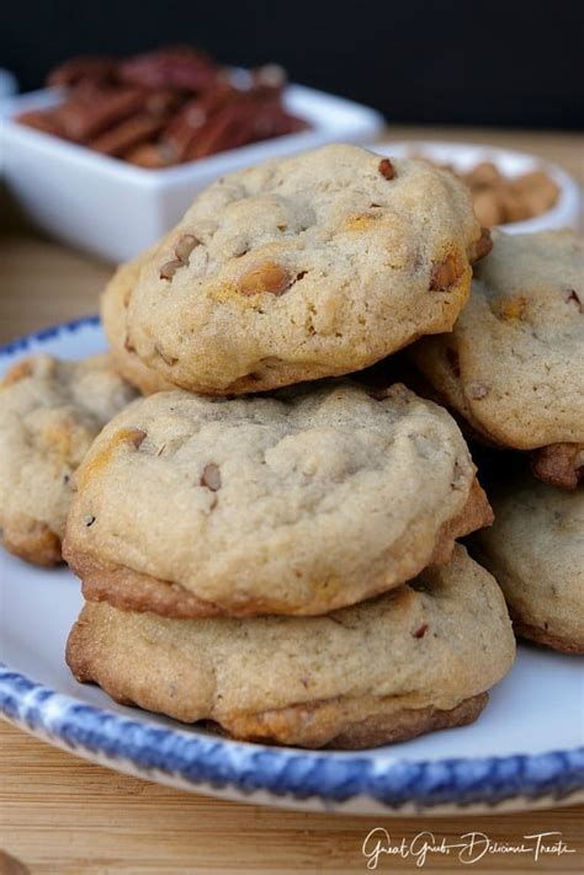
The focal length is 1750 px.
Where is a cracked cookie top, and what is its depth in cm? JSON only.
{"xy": [304, 271], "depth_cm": 27.7}
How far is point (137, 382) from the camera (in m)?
0.32
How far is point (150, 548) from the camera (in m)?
0.27
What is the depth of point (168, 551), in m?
0.27
